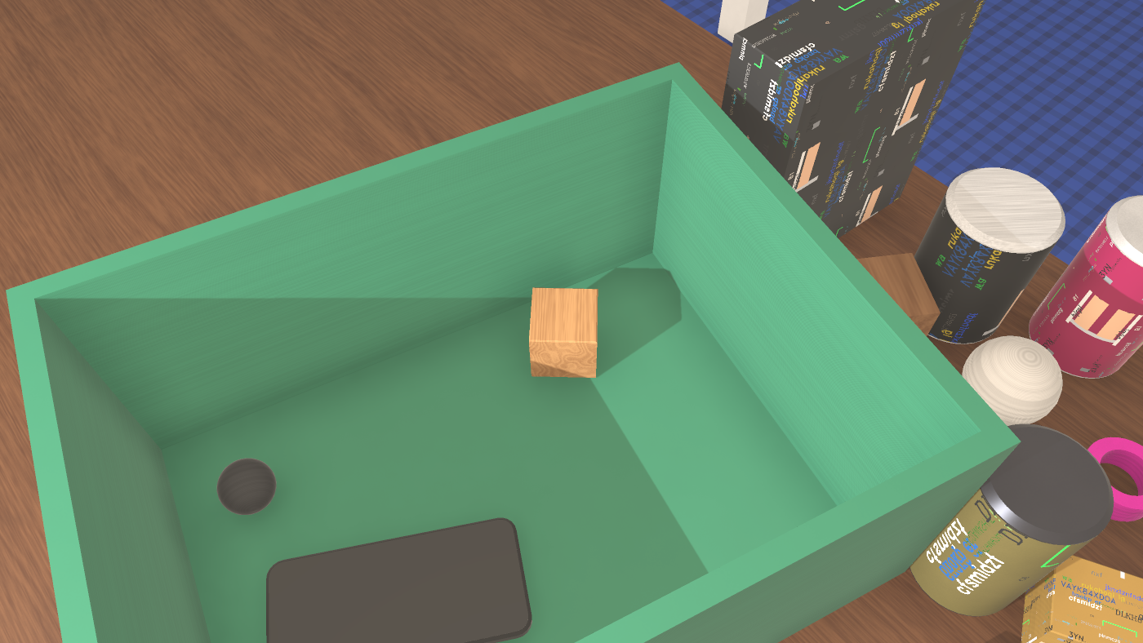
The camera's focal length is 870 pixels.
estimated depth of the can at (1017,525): 424 millimeters
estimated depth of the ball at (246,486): 528 millimeters
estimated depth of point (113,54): 823 millimeters
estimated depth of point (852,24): 526 millimeters
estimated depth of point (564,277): 645 millimeters
